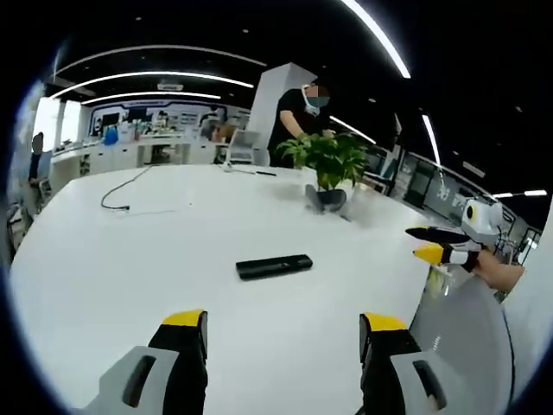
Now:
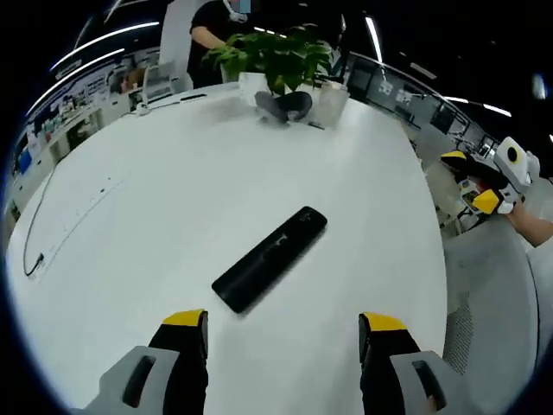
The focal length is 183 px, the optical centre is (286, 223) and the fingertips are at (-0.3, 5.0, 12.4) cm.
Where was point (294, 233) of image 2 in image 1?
[291, 264]
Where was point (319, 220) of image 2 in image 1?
[308, 263]
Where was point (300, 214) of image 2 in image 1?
[299, 257]
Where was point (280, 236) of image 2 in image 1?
[282, 261]
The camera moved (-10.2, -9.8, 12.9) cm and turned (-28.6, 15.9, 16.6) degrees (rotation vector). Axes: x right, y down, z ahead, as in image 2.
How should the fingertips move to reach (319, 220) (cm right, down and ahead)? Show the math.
Same point in image 1: (308, 263)
Lens distortion: small
Without the rotation = (308, 263) rotated by (28.6, -15.9, -16.6) degrees = (253, 170)
Shift in x = 253 - 319 = -66 px
Pixels from centre = 253 - 286 = -33 px
Depth = (focal length · move right - pixels from centre · move ahead) / shift = (183 · (-10.2) - (-33) · 12.9) / (-66) = (-1866.6 - (-425.7)) / (-66) = -1440.9 / (-66) = 21.8 cm
Right of the camera = (x - centre x) · depth / focal length = (319 - 286) · 21.8 / 183 = 3.9 cm
Down from the camera = (y - centre y) · depth / focal length = (220 - 223) · 21.8 / 183 = -0.4 cm
Offset = (right, down, depth) - fingertips = (3.9, -0.4, 21.8) - (-0.3, 5.0, 12.4) = (4.2, -5.4, 9.4) cm
Between the fingers? no
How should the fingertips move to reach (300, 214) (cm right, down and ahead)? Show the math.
Same point in image 1: (299, 257)
Lens distortion: small
Without the rotation = (299, 257) rotated by (28.6, -15.9, -16.6) degrees = (243, 166)
Shift in x = 243 - 300 = -57 px
Pixels from centre = 243 - 286 = -43 px
Depth = (focal length · move right - pixels from centre · move ahead) / shift = (183 · (-10.2) - (-43) · 12.9) / (-57) = (-1866.6 - (-554.7)) / (-57) = -1311.9 / (-57) = 23.0 cm
Right of the camera = (x - centre x) · depth / focal length = (300 - 286) · 23.0 / 183 = 1.8 cm
Down from the camera = (y - centre y) · depth / focal length = (214 - 223) · 23.0 / 183 = -1.1 cm
Offset = (right, down, depth) - fingertips = (1.8, -1.1, 23.0) - (-0.3, 5.0, 12.4) = (2.1, -6.1, 10.6) cm
Between the fingers? no
